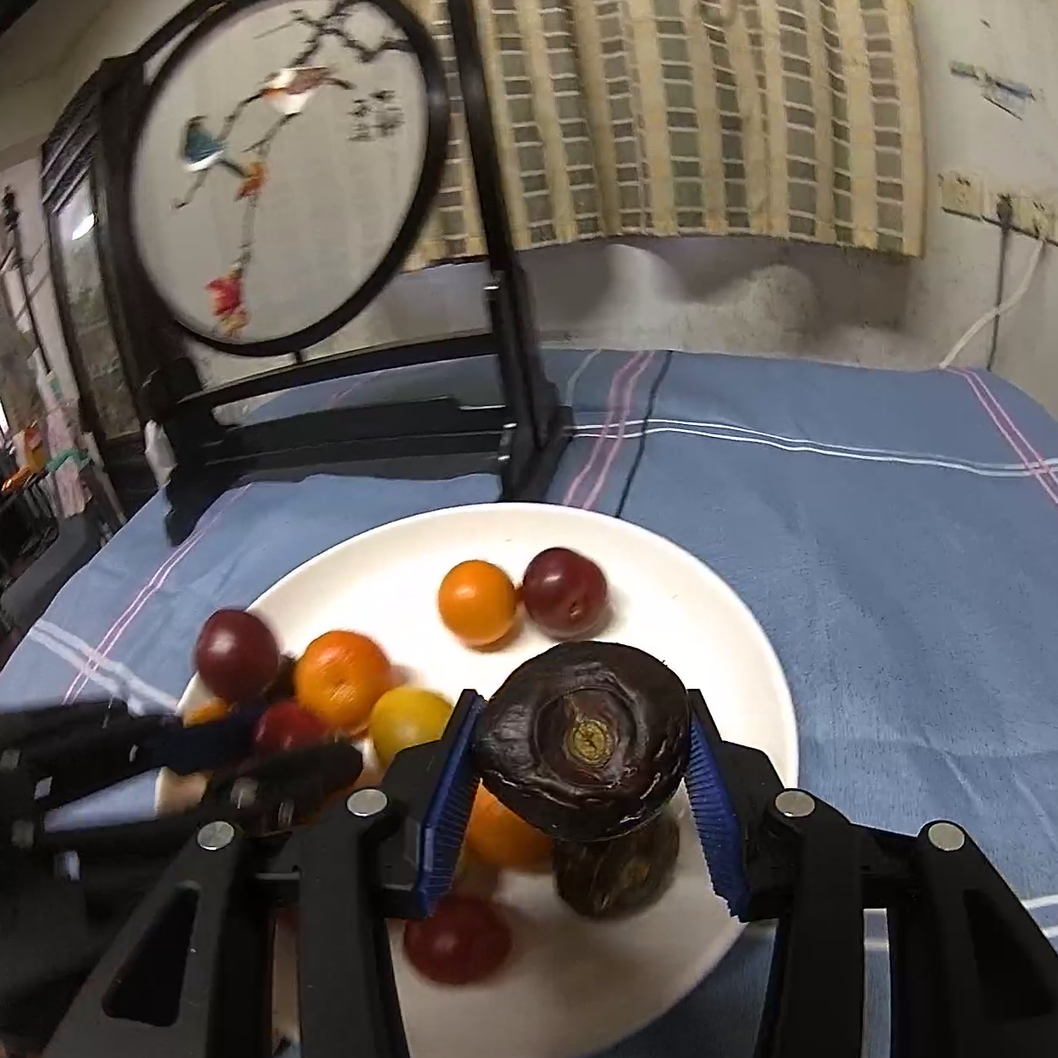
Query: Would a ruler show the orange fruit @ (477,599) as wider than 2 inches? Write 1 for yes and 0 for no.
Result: 0
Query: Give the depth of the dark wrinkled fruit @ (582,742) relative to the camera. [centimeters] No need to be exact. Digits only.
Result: 10
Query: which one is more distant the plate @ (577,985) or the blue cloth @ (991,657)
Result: blue cloth
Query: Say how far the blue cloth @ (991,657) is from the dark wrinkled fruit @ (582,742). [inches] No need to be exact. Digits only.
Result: 8
